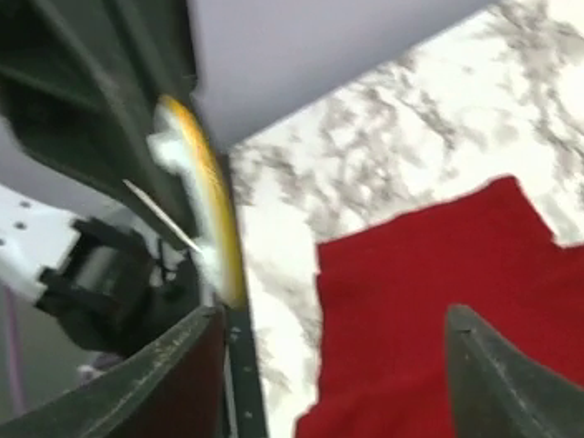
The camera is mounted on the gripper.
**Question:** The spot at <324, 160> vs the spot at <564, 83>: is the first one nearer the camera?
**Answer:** No

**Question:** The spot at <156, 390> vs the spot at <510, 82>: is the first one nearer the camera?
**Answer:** Yes

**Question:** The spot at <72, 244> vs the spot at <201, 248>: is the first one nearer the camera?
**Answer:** No

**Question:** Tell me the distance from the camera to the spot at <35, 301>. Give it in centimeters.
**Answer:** 50.3 cm

